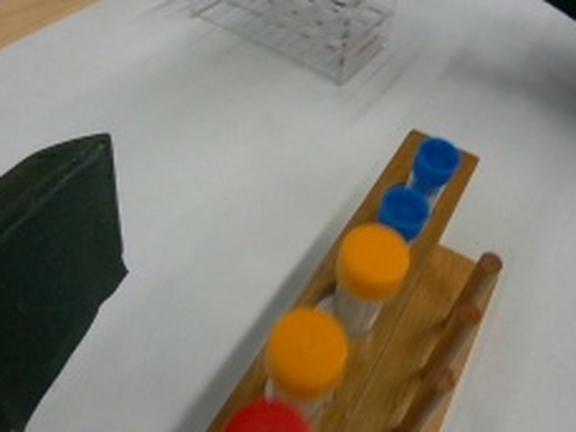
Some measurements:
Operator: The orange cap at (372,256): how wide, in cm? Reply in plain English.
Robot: 2.1 cm wide.
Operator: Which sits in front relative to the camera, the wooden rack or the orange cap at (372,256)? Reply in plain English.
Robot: It's the orange cap.
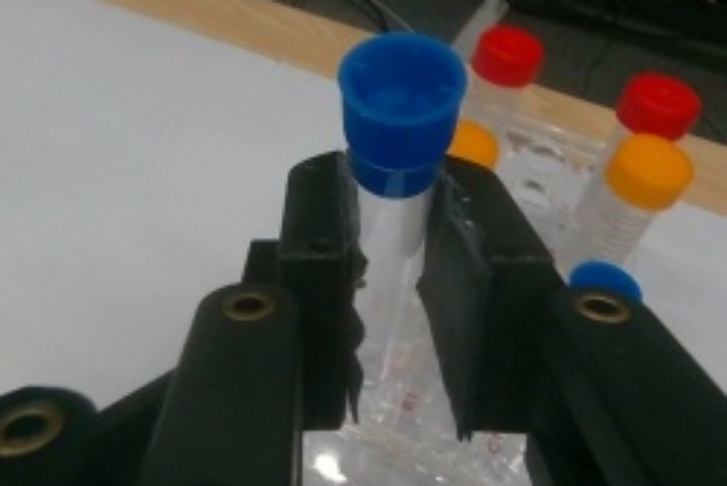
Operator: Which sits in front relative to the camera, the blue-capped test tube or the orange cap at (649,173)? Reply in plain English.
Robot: It's the blue-capped test tube.
